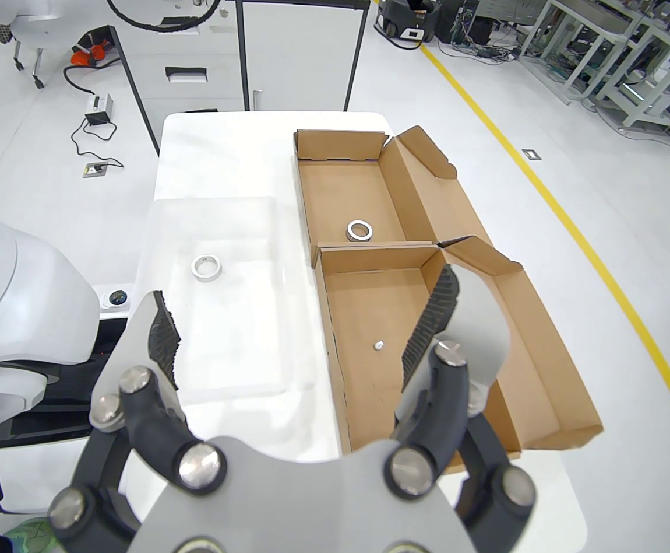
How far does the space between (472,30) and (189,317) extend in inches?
175.82

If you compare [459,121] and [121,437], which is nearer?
[121,437]

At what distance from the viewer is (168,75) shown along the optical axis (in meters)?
0.850

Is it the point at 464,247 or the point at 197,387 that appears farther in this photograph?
the point at 464,247

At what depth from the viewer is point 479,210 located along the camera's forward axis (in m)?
1.778

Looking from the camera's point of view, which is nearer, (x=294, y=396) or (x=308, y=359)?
(x=294, y=396)

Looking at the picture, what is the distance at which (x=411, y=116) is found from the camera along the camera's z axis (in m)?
2.244

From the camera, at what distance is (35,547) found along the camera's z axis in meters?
0.624

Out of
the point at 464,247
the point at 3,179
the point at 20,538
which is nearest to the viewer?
the point at 464,247

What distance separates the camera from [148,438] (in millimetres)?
59

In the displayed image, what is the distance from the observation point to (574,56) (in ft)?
10.449

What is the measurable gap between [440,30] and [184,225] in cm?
410.2

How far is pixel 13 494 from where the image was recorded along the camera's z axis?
49.1 centimetres

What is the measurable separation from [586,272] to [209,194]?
6.622ft

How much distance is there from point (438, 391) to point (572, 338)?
1.777 m

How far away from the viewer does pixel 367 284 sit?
51.0 centimetres

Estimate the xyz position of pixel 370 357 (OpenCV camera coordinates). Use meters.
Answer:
(0.052, 0.127, 0.444)

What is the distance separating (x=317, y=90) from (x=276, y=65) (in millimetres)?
161

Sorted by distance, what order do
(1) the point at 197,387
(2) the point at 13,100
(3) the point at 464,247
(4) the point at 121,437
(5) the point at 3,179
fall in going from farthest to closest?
(2) the point at 13,100 → (5) the point at 3,179 → (3) the point at 464,247 → (1) the point at 197,387 → (4) the point at 121,437

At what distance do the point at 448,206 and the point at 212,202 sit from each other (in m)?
0.539

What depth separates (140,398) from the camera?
0.067 m

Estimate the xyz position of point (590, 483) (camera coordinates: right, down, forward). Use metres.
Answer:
(1.028, 0.829, 1.094)

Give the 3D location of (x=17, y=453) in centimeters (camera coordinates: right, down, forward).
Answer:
(-70.0, 39.4, 51.2)
